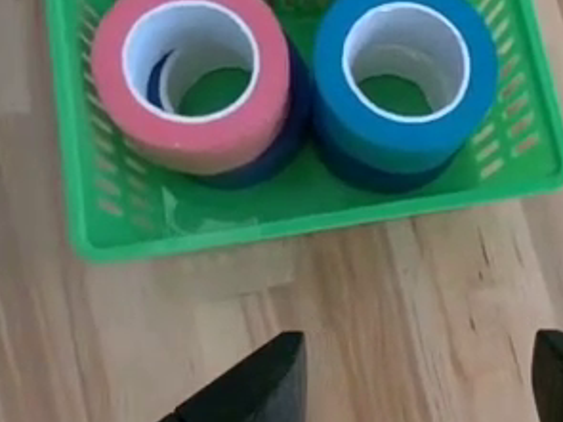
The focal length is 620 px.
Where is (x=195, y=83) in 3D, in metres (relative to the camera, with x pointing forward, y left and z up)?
(0.251, 0.032, 0.049)

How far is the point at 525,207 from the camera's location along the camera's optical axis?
238 millimetres

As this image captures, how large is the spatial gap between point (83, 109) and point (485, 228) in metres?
0.149

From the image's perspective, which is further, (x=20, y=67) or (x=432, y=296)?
(x=20, y=67)

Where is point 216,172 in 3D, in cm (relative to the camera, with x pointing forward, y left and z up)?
(21.3, 2.1, 1.2)

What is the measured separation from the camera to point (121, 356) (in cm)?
22.8

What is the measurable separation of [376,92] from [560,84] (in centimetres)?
8.0

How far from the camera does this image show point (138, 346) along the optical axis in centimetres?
22.9

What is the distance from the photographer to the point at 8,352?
22.9 cm

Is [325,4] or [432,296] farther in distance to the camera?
[325,4]

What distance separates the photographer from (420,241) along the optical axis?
0.774 ft

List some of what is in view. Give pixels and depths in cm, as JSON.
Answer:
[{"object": "green bin", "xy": [535, 132], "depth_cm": 19.6}]

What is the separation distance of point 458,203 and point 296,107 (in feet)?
0.222

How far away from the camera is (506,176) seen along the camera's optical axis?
215 millimetres

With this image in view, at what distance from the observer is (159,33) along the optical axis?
0.213 m

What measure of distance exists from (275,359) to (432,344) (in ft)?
0.485

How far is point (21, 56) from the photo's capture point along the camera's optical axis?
0.848 ft
